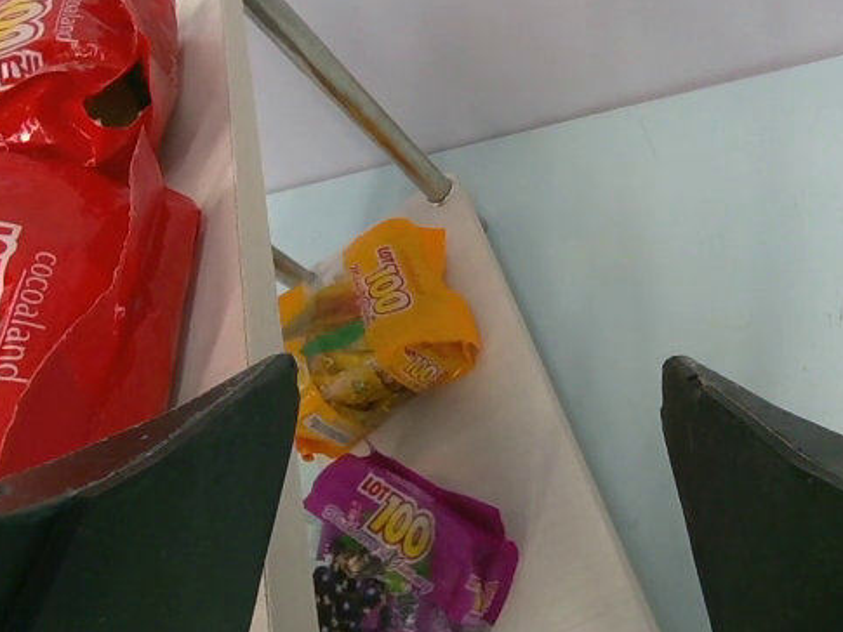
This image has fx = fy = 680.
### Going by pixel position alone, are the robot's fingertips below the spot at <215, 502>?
No.

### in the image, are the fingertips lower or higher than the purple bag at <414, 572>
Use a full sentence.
The fingertips are higher in the image.

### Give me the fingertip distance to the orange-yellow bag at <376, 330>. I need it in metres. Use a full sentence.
Measured at the fingertips, my distance to the orange-yellow bag at <376, 330> is 0.340 metres.

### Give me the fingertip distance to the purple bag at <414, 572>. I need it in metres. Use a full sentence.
Measured at the fingertips, my distance to the purple bag at <414, 572> is 0.287 metres.

